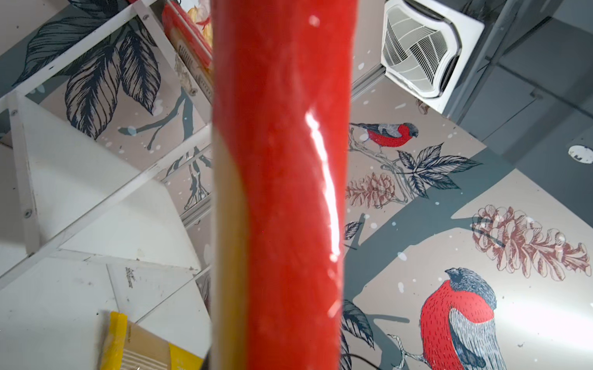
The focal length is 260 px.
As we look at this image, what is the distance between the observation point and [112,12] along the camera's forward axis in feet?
1.34

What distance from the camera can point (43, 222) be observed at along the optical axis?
20.1 cm

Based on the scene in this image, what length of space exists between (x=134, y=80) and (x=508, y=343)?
1014 millimetres

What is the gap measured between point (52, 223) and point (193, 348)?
49.6 centimetres

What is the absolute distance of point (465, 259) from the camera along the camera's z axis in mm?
758

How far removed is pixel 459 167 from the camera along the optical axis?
83.5 cm

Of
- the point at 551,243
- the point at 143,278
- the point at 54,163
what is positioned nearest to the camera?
the point at 54,163

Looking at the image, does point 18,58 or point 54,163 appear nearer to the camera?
point 54,163

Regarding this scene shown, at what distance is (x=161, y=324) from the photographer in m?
0.53

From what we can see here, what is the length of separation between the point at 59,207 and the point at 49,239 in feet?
0.14

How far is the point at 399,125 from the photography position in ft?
3.02

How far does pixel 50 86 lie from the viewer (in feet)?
1.38

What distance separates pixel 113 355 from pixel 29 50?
1.543 feet

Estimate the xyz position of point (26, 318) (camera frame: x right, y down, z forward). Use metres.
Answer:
(-0.340, 0.158, 0.300)

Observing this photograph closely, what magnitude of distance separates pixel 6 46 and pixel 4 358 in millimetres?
415

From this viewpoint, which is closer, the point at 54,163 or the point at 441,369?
the point at 54,163

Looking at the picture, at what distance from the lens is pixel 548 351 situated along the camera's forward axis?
680mm

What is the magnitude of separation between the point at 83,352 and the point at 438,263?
792mm

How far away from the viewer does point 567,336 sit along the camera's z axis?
0.69 metres

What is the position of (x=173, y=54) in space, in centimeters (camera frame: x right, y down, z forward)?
(-11.9, -11.8, 23.4)

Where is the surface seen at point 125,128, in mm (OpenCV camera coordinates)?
(-406, -126, 571)

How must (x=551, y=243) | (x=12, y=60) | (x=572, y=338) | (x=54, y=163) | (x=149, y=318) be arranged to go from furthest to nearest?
1. (x=551, y=243)
2. (x=572, y=338)
3. (x=149, y=318)
4. (x=12, y=60)
5. (x=54, y=163)

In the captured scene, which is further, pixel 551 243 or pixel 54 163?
pixel 551 243
